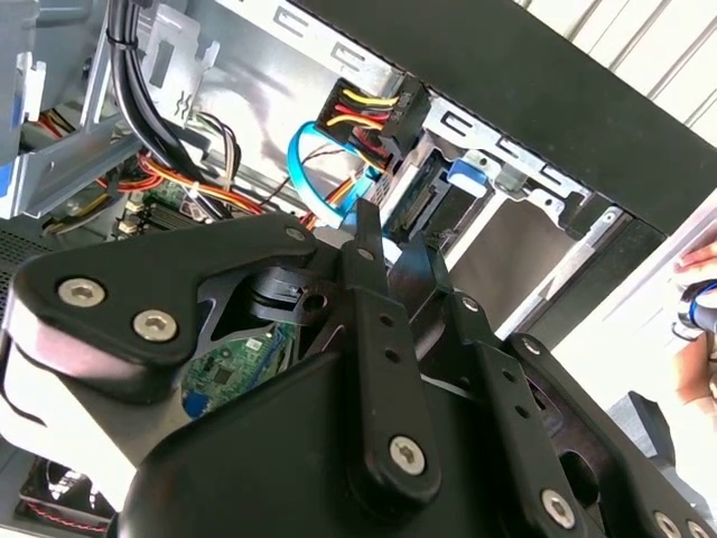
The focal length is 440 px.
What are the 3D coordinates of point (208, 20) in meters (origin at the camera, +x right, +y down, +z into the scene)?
(-0.101, -0.167, 0.298)

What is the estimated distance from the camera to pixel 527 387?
3.64 inches

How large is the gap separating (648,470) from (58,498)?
0.390 m

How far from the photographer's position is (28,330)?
0.064m

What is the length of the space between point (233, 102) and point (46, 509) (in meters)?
0.325

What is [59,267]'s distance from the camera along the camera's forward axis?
7.0 cm

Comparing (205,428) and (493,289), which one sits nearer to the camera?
(205,428)

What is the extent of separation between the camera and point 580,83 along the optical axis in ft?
0.512

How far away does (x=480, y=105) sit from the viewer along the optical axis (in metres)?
0.160

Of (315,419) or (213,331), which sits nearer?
(315,419)

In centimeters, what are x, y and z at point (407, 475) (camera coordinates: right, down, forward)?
(0.7, 2.9, 6.0)

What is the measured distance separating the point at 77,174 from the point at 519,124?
0.228 metres

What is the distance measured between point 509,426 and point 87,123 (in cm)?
24.4

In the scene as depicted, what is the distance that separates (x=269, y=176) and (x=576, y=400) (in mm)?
299

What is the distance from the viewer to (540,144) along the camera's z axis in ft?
0.547

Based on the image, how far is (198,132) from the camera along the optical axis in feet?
1.089

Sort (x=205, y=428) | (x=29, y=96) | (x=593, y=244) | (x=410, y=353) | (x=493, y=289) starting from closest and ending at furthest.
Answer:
(x=205, y=428)
(x=410, y=353)
(x=29, y=96)
(x=593, y=244)
(x=493, y=289)

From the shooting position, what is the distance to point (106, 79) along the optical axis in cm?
22.1

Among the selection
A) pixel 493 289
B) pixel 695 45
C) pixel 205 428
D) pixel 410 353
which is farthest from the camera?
pixel 695 45

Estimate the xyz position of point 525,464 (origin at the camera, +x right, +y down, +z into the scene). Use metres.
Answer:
(0.027, 0.032, 0.071)

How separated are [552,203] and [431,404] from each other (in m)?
0.142

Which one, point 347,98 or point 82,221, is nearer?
point 347,98

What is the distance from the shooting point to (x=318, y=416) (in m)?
0.071
